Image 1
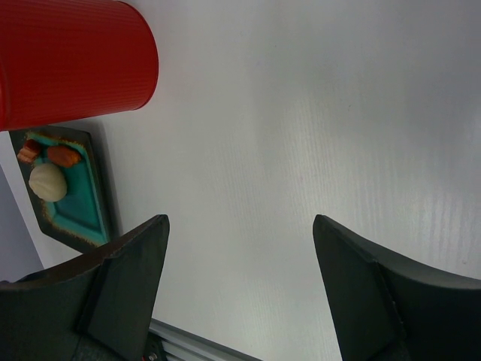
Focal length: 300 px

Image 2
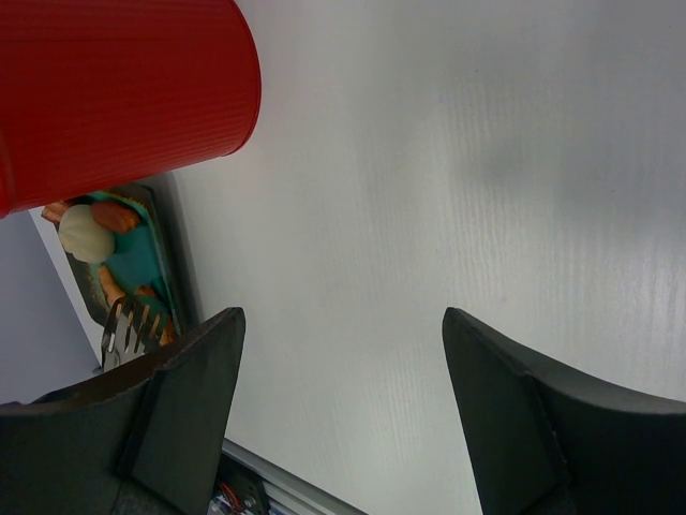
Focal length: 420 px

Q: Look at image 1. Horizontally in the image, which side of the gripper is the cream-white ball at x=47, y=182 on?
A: left
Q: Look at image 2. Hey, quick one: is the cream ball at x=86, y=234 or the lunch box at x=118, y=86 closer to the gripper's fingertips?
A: the lunch box
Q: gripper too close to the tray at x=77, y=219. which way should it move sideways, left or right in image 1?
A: right
